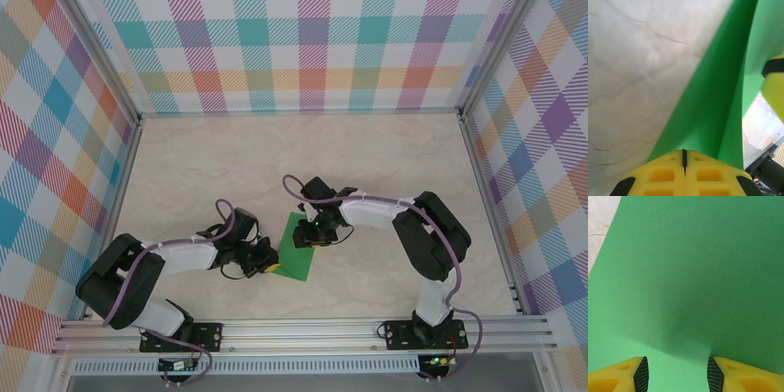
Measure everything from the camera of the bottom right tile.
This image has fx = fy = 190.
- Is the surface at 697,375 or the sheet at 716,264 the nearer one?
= sheet at 716,264
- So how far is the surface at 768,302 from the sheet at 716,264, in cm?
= 2.4
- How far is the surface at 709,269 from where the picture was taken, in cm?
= 7.6
